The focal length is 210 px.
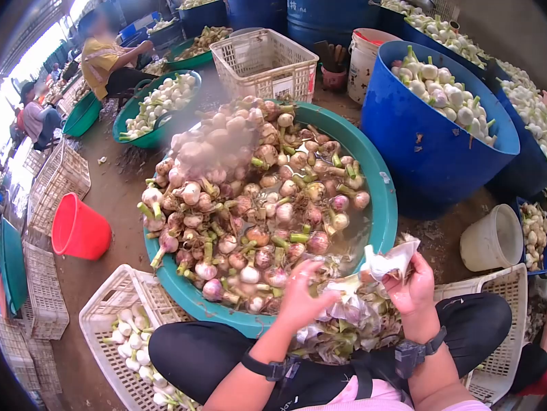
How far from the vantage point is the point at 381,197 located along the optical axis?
0.550 meters

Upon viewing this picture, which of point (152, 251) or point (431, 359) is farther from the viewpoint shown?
point (152, 251)

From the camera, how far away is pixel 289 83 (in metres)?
0.770

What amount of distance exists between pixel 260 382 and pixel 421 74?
99.9cm

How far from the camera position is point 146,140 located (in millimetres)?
827

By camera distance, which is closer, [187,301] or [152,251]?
[187,301]

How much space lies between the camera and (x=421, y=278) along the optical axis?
0.250 metres

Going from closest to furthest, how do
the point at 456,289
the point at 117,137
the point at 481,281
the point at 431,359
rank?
the point at 431,359 < the point at 481,281 < the point at 456,289 < the point at 117,137

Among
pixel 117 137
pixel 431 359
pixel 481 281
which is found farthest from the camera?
pixel 117 137

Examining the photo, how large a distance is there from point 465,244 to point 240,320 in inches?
36.32

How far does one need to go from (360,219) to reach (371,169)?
0.171 metres

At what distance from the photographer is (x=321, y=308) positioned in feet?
1.013

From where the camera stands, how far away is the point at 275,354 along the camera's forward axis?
270mm

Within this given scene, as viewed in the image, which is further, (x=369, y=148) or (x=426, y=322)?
(x=369, y=148)

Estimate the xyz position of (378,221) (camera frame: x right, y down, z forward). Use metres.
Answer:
(0.291, 0.045, 0.531)

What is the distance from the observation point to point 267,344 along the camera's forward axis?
276 mm

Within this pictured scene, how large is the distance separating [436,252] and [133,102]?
1.733 metres

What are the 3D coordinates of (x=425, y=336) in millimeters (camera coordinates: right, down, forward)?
(234, 206, 214)

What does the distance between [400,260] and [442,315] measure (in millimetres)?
244

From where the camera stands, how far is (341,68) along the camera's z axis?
3.083 ft

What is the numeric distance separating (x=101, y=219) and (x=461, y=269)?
5.221 feet

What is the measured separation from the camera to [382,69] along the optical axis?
0.419 meters

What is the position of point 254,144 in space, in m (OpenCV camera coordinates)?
(-0.055, -0.175, 0.590)
